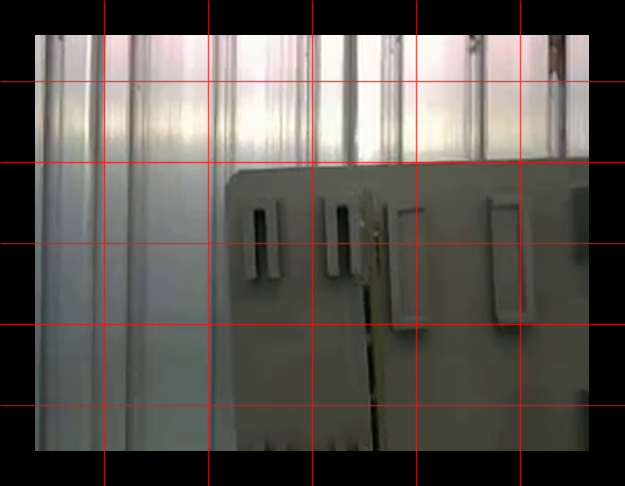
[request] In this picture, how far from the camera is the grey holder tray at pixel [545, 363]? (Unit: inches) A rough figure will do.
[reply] 15 inches.
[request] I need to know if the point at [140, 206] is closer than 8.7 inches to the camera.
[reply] No.
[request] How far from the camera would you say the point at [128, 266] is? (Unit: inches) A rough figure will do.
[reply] 15 inches.
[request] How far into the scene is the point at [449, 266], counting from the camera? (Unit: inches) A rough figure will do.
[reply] 15 inches.
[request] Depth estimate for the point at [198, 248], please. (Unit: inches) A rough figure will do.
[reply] 15 inches.
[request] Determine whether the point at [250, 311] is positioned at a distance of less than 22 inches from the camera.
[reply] Yes.
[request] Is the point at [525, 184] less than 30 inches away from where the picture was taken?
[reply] Yes.
